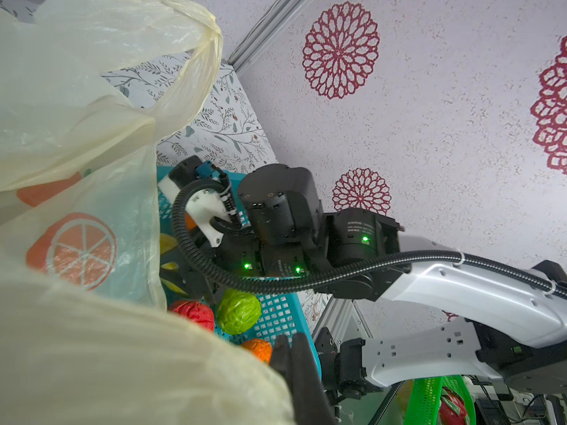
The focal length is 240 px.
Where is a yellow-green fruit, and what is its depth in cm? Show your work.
Position in the image: (239, 312)
Endpoints: (217, 308), (258, 318)
Size in the image = √((258 - 217)² + (318 - 308)²) = 42 px
Physical size ≈ 6.2 cm
Depth = focal length · physical size / size in the image = 240 · 6.2 / 42 = 35.4 cm
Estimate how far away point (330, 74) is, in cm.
65.6
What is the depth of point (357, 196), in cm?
70.9
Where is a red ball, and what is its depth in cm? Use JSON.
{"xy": [194, 310], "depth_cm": 29.9}
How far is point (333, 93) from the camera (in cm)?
66.5
